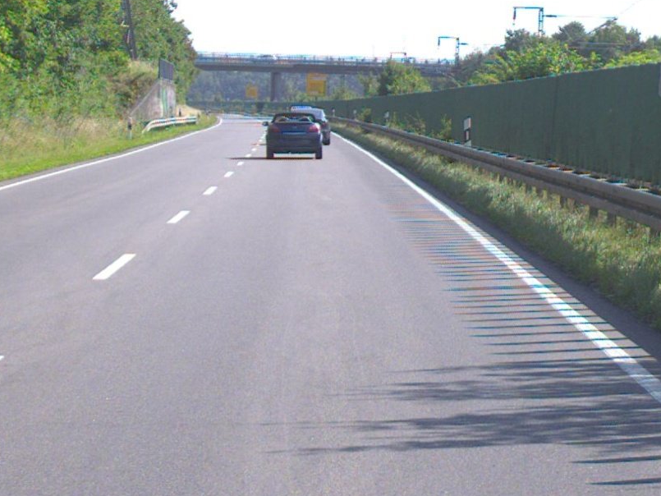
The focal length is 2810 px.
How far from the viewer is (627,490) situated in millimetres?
11310

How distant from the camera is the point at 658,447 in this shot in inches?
502

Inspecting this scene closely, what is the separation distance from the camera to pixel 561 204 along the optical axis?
3652 cm

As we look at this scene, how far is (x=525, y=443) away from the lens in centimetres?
1294

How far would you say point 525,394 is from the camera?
49.2ft

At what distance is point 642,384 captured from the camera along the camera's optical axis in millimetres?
15490

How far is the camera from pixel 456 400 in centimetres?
1485

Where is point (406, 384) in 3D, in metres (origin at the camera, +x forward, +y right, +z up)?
(15.43, 0.41, -0.74)

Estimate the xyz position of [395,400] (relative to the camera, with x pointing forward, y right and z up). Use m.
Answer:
(14.58, 0.33, -0.78)

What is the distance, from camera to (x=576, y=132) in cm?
3969

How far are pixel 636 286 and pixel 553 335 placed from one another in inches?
195

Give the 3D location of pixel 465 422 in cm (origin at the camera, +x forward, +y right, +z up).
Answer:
(1365, 65, -84)

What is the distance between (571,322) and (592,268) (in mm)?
6852

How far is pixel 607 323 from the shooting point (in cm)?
1950
